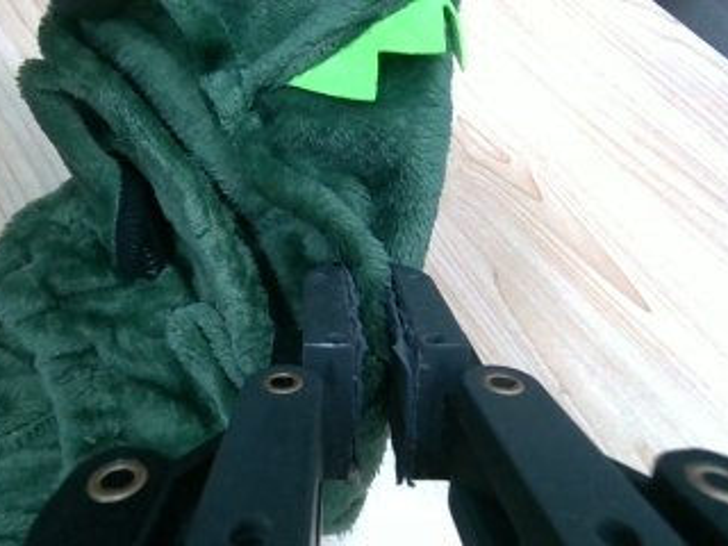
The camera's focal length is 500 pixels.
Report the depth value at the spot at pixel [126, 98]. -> 113 mm
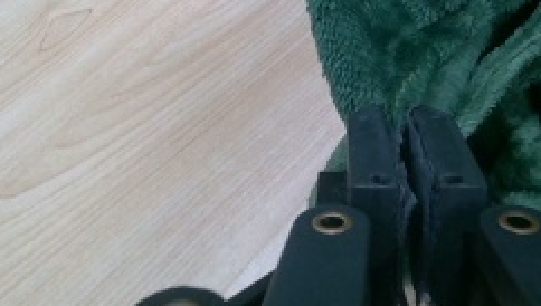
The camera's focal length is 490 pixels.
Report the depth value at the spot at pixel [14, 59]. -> 254 mm
